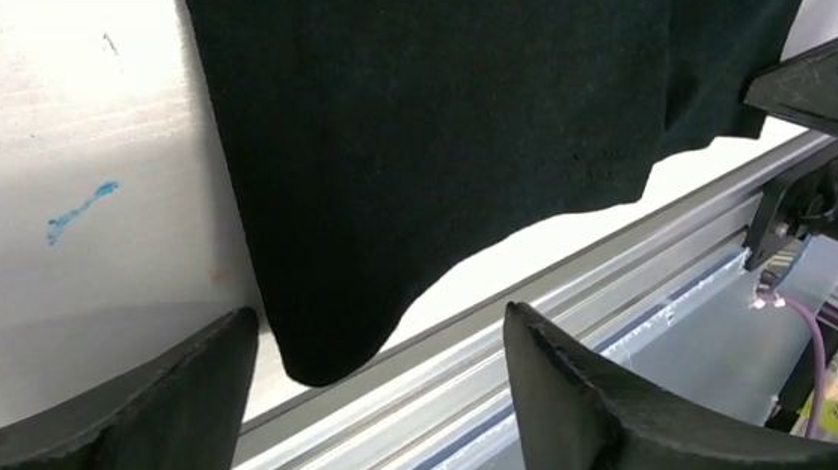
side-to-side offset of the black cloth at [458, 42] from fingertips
right 2.0cm
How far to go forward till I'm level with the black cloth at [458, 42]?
4.7cm
